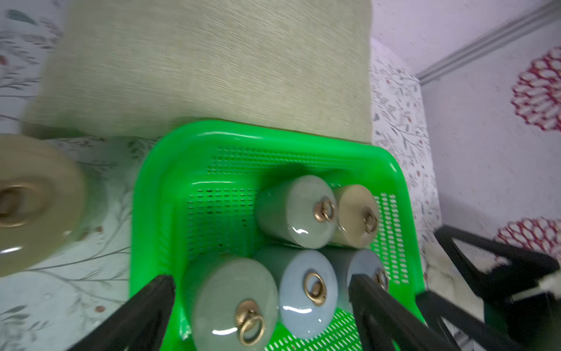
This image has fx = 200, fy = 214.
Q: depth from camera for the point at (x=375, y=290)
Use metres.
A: 0.082
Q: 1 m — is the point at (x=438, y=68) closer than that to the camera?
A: yes
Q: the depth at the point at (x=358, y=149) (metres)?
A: 0.272
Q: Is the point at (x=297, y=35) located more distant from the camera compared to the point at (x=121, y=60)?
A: yes
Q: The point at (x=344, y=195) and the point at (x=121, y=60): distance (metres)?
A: 0.260
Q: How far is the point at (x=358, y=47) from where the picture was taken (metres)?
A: 0.256
